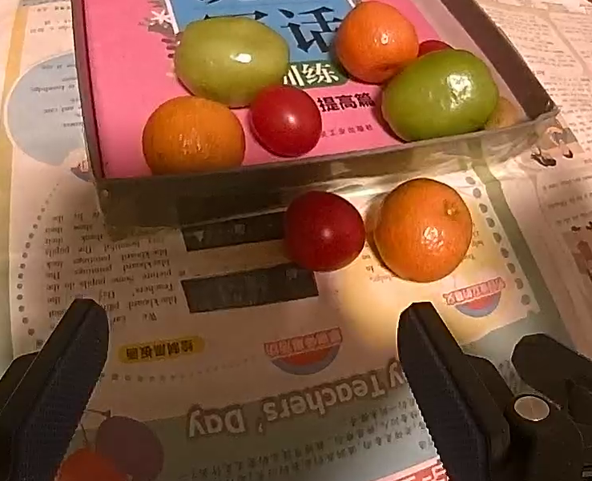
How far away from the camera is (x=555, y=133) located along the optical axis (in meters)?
0.28

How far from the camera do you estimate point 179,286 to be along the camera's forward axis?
182 mm

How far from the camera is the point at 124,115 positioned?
7.97 inches

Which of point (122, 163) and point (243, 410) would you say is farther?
point (122, 163)

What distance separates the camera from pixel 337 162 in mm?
180

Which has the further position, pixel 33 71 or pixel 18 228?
pixel 33 71

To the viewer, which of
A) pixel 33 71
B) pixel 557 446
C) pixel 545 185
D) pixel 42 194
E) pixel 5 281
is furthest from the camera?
pixel 545 185

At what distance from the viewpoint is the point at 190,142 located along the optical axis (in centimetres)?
16.7

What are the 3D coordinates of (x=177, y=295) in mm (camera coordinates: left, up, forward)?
(44, -21, 180)

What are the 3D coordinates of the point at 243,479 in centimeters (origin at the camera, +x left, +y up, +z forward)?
(1.6, -8.2, 15.5)

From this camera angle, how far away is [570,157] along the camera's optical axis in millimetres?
272

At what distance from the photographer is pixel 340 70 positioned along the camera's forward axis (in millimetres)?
246

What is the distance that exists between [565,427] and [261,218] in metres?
0.15

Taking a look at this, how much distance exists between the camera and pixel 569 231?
9.54 inches

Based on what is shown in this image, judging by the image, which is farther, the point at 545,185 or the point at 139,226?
the point at 545,185

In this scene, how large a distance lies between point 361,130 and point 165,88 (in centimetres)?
9.4

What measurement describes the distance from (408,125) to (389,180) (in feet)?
0.09

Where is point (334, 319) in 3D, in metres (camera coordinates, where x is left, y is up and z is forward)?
(-0.015, -0.031, 0.191)

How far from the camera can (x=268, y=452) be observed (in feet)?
0.53

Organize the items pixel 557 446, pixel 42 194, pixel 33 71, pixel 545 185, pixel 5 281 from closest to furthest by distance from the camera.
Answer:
pixel 557 446
pixel 5 281
pixel 42 194
pixel 33 71
pixel 545 185

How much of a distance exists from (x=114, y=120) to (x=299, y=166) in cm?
8.8

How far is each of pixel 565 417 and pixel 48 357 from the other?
0.10 metres

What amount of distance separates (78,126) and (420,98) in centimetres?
15.4
